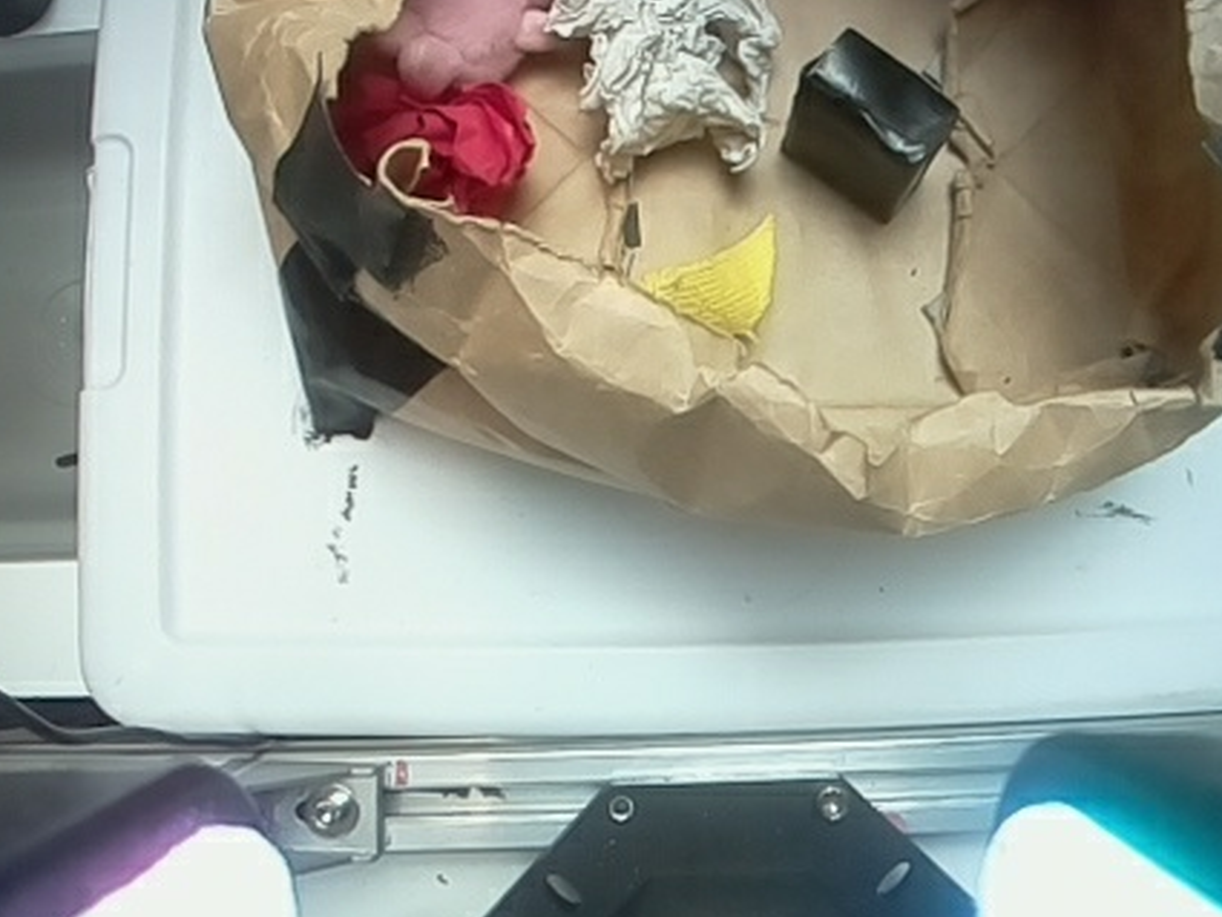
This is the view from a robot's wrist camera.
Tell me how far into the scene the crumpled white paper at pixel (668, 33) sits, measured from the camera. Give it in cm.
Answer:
26.6 cm
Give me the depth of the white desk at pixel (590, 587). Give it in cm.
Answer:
27.9 cm
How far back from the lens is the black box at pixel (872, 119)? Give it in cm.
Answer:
25.4 cm
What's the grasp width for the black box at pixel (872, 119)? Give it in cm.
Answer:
4.3 cm
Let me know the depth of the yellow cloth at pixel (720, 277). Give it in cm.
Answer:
27.1 cm
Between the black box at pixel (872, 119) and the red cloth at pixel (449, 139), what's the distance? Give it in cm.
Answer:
11.5 cm
